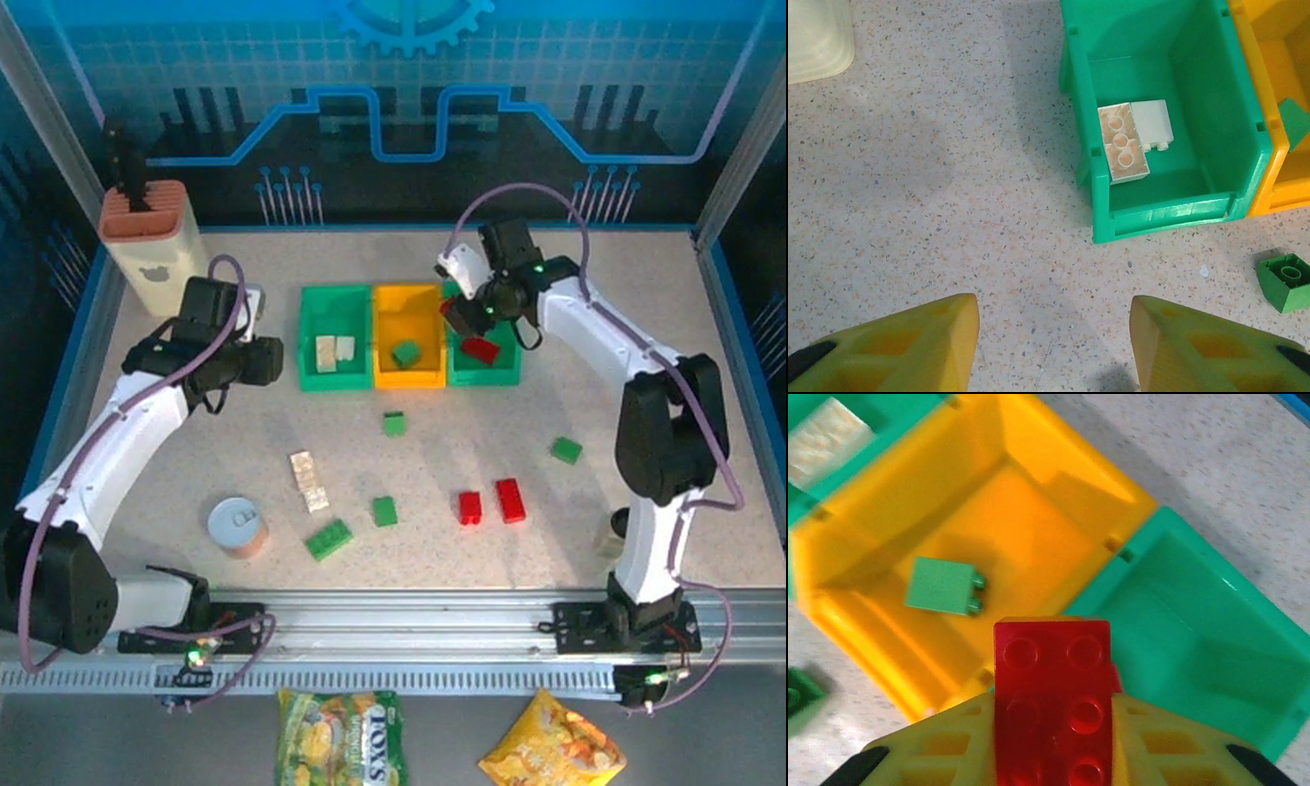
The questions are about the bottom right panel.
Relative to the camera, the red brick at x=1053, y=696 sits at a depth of 82 millimeters.
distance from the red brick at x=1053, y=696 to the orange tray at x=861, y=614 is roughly 161 millimeters
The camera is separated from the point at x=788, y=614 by 222 millimeters.
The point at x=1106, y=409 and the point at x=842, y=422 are 200 millimeters apart.
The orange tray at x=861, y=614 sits 193 millimeters from the camera.
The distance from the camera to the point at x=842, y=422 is 222 millimeters.
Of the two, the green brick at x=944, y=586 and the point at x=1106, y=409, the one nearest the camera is the green brick at x=944, y=586.
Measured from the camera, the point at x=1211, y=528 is 249 millimeters away.
